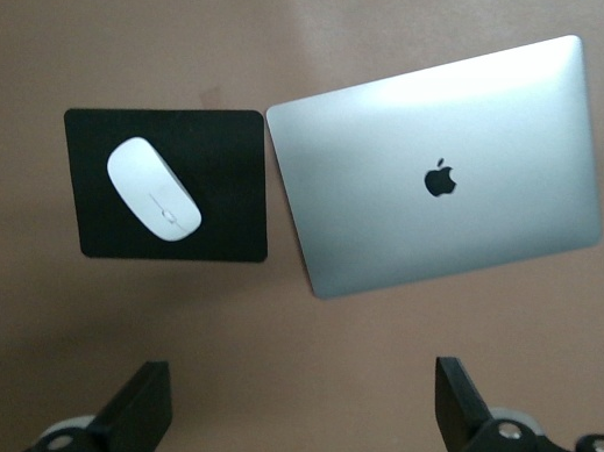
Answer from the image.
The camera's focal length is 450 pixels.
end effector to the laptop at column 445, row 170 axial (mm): 293
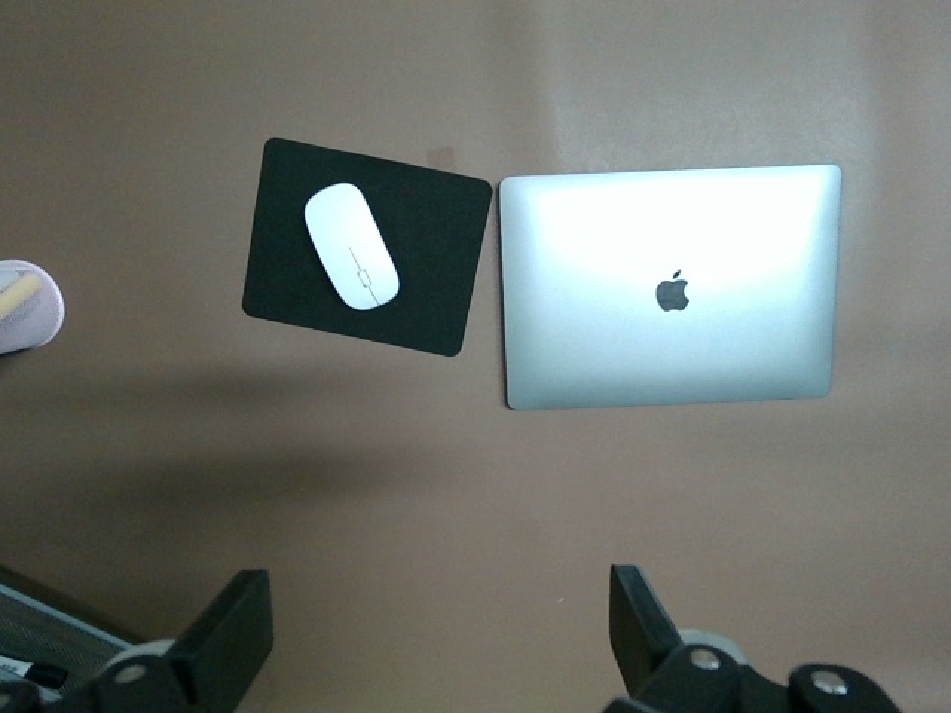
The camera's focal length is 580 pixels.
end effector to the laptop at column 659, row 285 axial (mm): 368
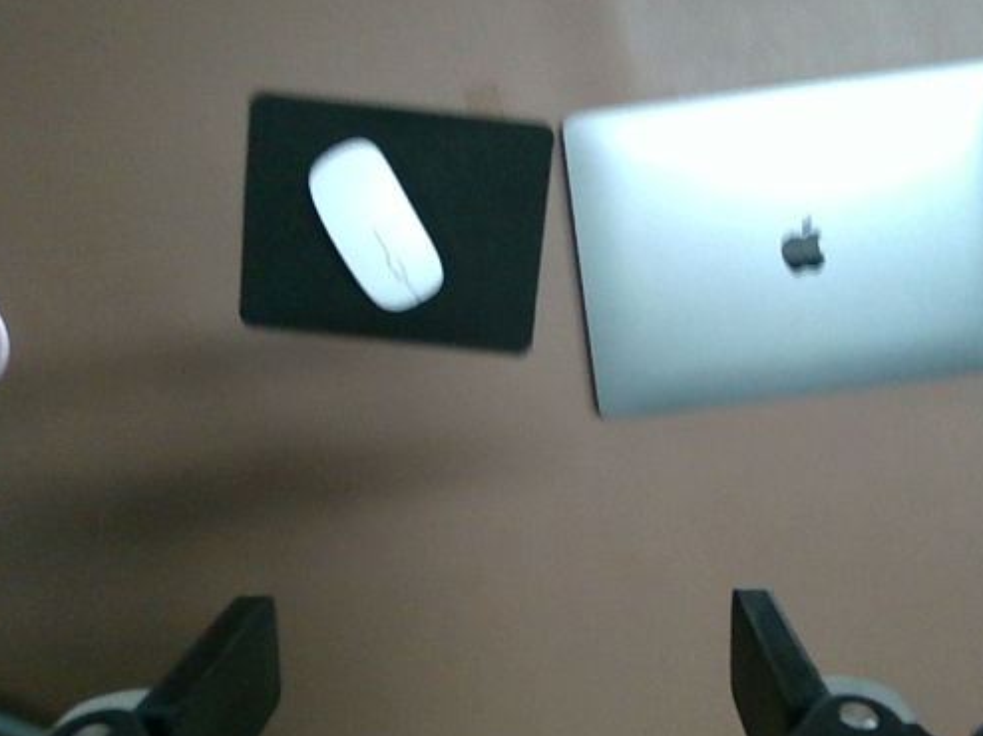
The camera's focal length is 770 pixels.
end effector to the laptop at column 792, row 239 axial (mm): 374
